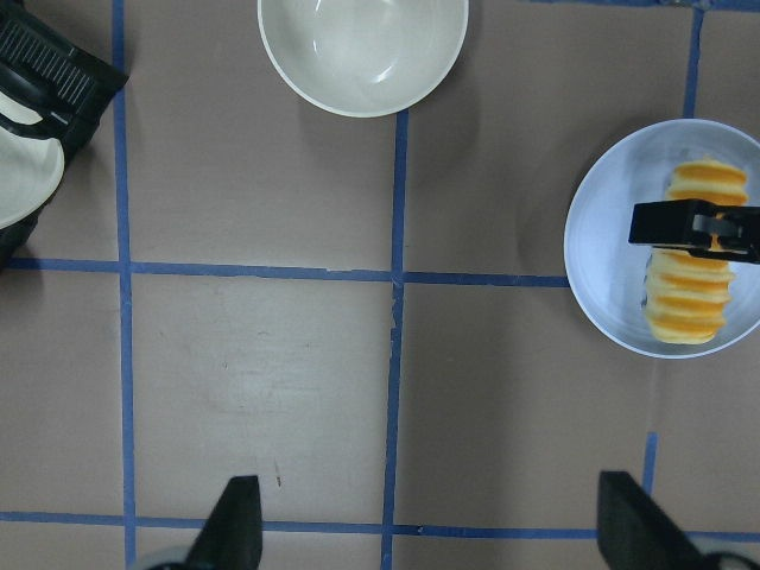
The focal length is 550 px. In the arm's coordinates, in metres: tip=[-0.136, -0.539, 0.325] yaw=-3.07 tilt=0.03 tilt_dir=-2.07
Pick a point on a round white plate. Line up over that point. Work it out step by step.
Round white plate: pixel (606, 267)
Going straight down, the gripper lands at: (393, 319)
Offset right in the picture ≈ 0.188 m
Offset up in the picture ≈ 0.042 m
Picture right, in the arm's axes = (cos(yaw), sin(yaw)) = (cos(-3.07), sin(-3.07)) = (-0.997, -0.072)
Picture up, in the arm's axes = (-sin(yaw), cos(yaw)) = (0.072, -0.997)
Move = offset right × picture right + offset up × picture up = 0.188 × (-0.997, -0.072) + 0.042 × (0.072, -0.997) = (-0.184, -0.055) m
Goal = tip + move = (-0.136, -0.539) + (-0.184, -0.055) = (-0.320, -0.594) m
Length of the move = √((-0.184)² + (-0.055)²) = 0.192 m
Lined up before the move (within 0.02 m)? 0.192 ≥ 0.02, so no
